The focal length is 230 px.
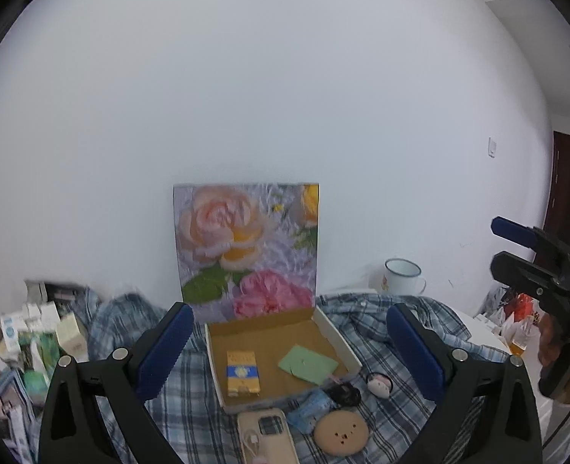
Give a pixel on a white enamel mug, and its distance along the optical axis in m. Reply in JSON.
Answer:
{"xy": [403, 282], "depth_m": 0.533}

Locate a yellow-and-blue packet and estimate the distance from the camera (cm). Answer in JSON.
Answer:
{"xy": [243, 374], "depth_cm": 33.0}

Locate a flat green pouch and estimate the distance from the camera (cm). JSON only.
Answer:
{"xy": [308, 364], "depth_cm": 37.2}

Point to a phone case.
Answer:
(268, 442)

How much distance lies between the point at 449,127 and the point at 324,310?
2.371 feet

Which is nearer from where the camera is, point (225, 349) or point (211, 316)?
point (225, 349)

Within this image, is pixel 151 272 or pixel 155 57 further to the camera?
pixel 151 272

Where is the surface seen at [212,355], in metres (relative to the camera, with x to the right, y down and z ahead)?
(-0.130, 0.219, 0.360)

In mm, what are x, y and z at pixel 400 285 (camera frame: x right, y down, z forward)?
(297, 136, 537)

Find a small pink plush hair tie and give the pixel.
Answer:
(380, 384)

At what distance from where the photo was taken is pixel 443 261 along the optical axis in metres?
0.786

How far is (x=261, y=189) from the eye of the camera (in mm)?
453

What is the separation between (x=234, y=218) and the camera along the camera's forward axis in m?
0.450

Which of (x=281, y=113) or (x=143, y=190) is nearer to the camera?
(x=143, y=190)

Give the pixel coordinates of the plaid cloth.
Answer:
(386,337)

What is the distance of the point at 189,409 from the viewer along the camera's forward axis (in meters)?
0.264

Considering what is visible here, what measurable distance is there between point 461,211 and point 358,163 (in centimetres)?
57.3

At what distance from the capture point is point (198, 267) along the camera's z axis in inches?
17.59

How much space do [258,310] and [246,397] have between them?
20.7cm

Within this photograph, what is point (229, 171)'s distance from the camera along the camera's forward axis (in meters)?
0.449

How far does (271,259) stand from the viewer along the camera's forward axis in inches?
18.83

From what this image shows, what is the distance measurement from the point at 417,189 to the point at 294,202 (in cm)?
41.6

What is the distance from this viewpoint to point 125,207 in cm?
39.8
